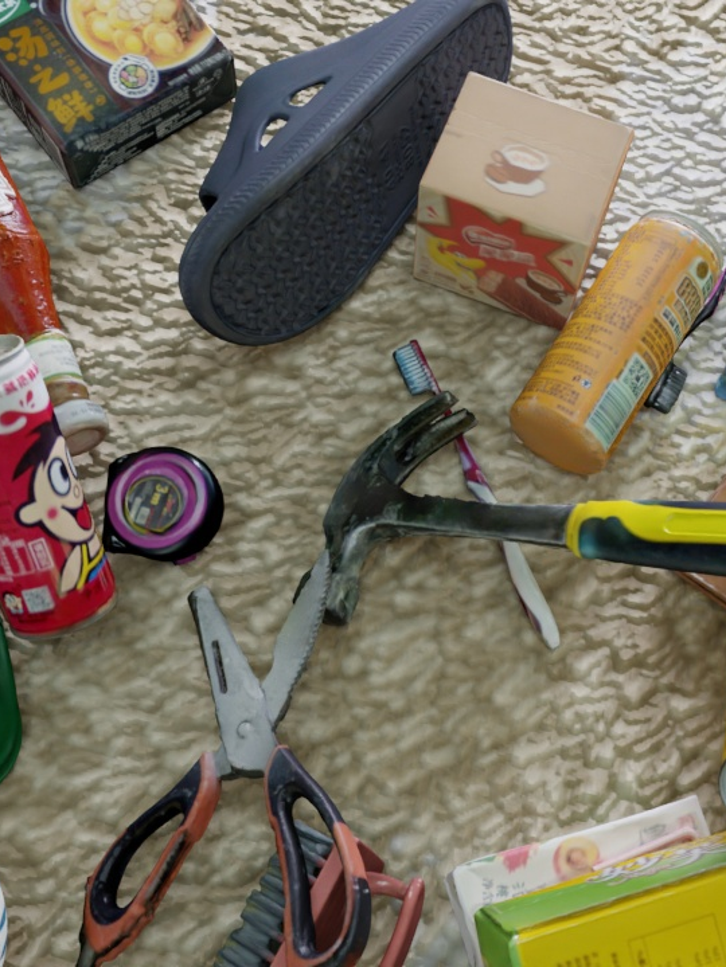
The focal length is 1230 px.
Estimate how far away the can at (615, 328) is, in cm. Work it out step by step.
Edges: (695, 222), (543, 458)
Physical size ≈ 15.1 cm
Size in the image = √((695 - 543)² + (458 - 222)²) = 281 px
Depth = focal length · physical size / size in the image = 1230 · 15.1 / 281 = 66.1 cm
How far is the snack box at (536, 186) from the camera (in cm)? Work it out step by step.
Edges: (549, 100), (481, 302)
Physical size ≈ 11.5 cm
Size in the image = √((549 - 481)² + (302 - 100)²) = 213 px
Depth = focal length · physical size / size in the image = 1230 · 11.5 / 213 = 66.4 cm
